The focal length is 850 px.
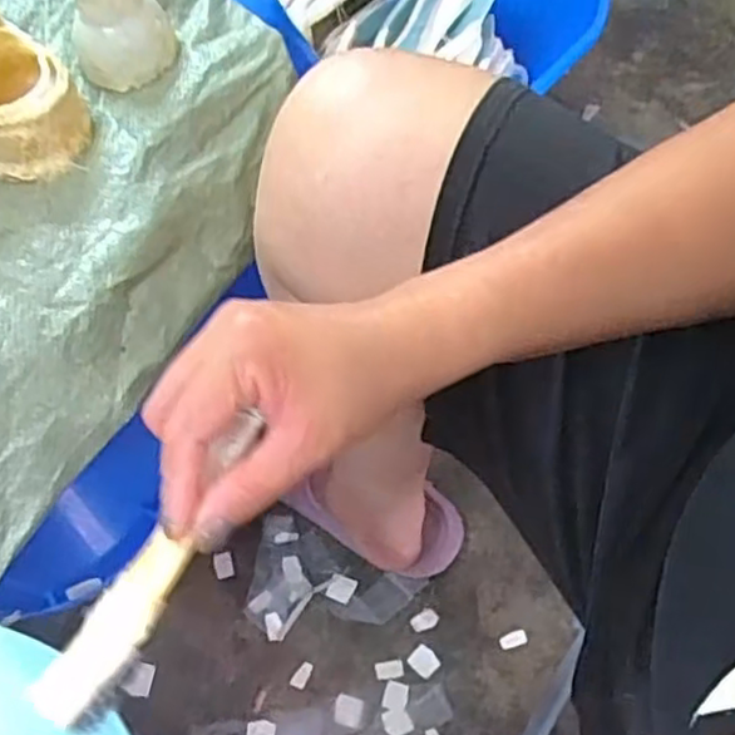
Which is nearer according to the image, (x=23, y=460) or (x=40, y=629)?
(x=23, y=460)

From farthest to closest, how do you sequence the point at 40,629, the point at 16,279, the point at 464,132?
1. the point at 40,629
2. the point at 16,279
3. the point at 464,132

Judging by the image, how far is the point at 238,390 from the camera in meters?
0.315

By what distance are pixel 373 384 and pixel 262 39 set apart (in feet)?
1.276

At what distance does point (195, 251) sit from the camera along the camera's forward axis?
582mm

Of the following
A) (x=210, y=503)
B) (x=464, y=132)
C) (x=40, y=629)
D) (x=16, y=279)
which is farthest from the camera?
(x=40, y=629)

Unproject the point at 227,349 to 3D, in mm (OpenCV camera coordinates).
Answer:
(-52, -6, 315)

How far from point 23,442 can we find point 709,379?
0.393 m

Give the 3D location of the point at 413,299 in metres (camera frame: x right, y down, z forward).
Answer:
(0.018, -0.027, 0.354)

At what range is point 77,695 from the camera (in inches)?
12.25

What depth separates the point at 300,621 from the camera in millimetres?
827

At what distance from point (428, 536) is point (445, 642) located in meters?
0.106

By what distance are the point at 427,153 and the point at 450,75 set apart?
2.48 inches

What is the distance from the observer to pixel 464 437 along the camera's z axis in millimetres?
523

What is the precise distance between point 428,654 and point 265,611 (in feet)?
0.547

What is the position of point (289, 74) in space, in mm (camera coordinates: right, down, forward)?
(-58, -210, 635)

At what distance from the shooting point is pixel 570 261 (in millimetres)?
353

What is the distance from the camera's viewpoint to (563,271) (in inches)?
13.88

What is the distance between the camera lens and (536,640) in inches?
32.33

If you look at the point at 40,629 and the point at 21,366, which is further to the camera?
the point at 40,629

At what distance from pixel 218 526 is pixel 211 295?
292mm

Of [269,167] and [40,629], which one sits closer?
[269,167]

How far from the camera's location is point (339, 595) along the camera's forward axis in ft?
2.752
